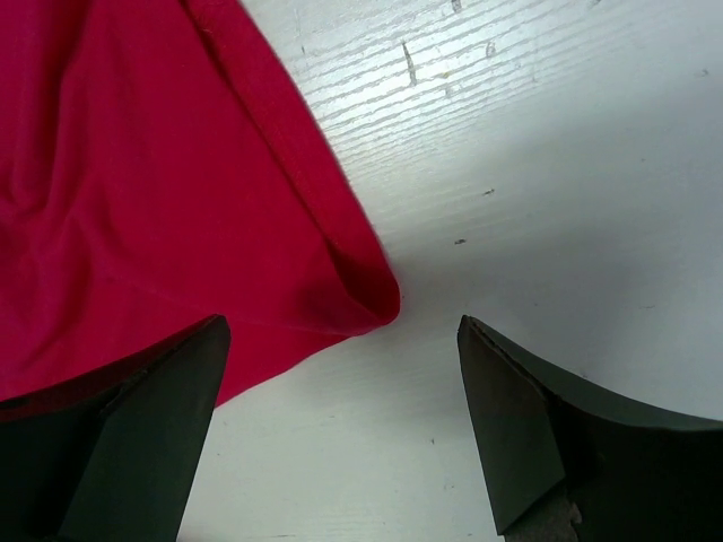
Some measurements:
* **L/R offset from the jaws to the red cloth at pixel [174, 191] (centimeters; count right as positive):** -8.0
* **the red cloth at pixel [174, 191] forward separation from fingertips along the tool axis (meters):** 0.077
